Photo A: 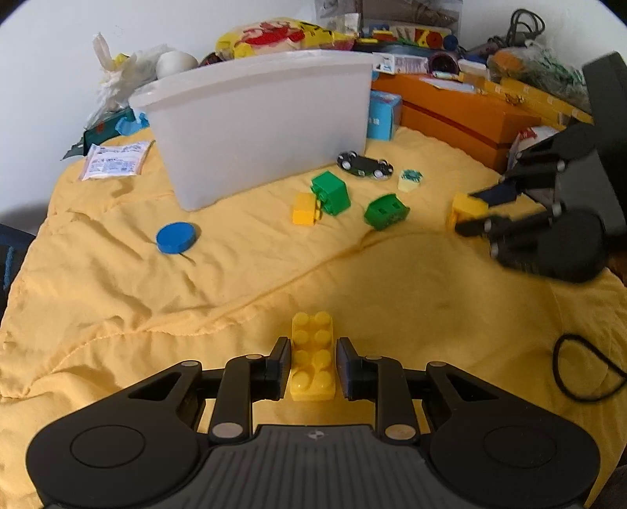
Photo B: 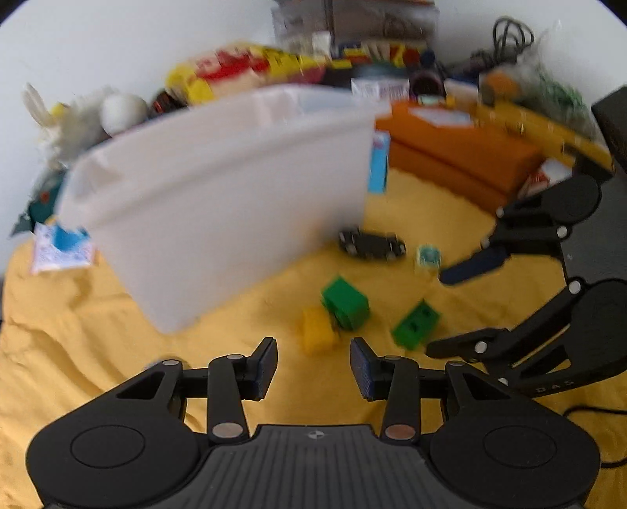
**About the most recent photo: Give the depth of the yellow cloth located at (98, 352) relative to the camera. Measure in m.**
The yellow cloth located at (98, 352) lies at roughly 0.199 m from the camera.

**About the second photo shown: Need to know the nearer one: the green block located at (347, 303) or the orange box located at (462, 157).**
Between the green block located at (347, 303) and the orange box located at (462, 157), the one more in the foreground is the green block.

